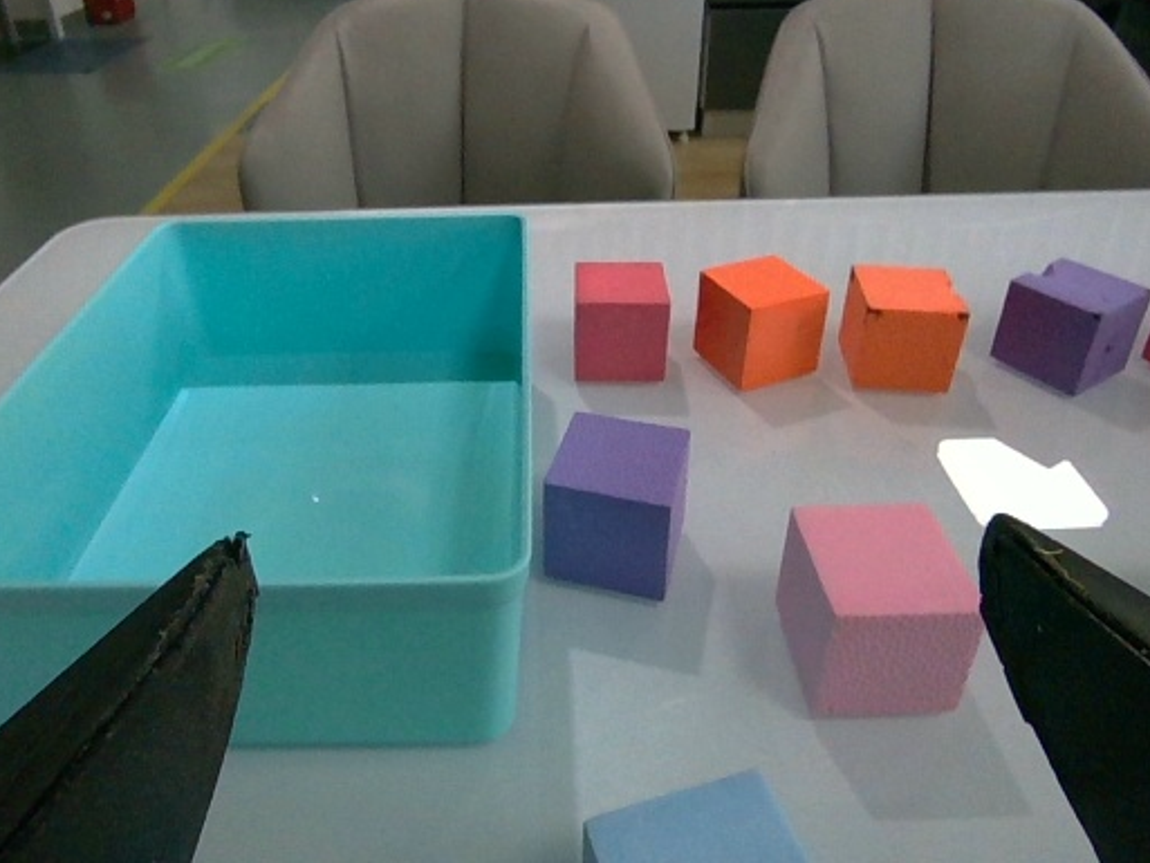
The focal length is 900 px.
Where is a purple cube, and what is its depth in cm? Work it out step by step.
Pixel: (615, 500)
Endpoints: (599, 588), (626, 420)
Apparent span = √((626 - 599)² + (588 - 420)²) = 170 px
Actual span ≈ 8.0 cm
Distance from the camera = focal length · actual span / apparent span = 900 · 8.0 / 170 = 42.4 cm
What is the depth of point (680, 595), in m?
0.422
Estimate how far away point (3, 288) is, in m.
0.719
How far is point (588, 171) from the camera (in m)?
1.004
